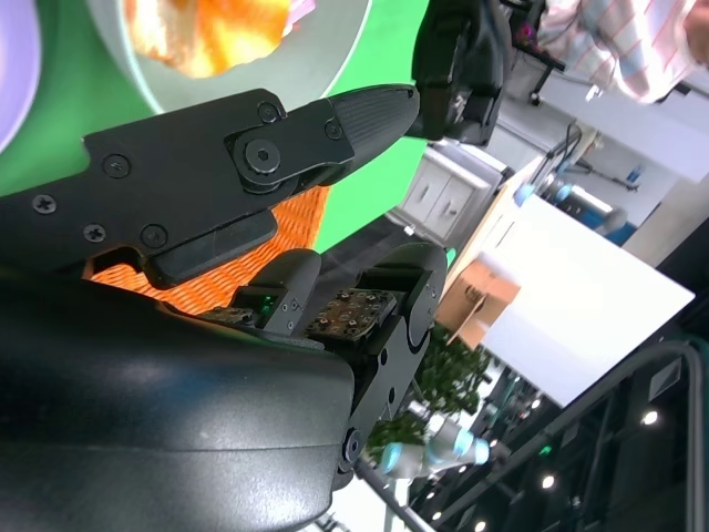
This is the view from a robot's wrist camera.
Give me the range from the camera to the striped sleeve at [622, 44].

Approx. 1.0 m

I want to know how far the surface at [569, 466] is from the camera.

Approx. 4.6 m

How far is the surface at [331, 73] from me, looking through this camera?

Approx. 0.3 m

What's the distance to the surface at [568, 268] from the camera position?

Approx. 2.3 m

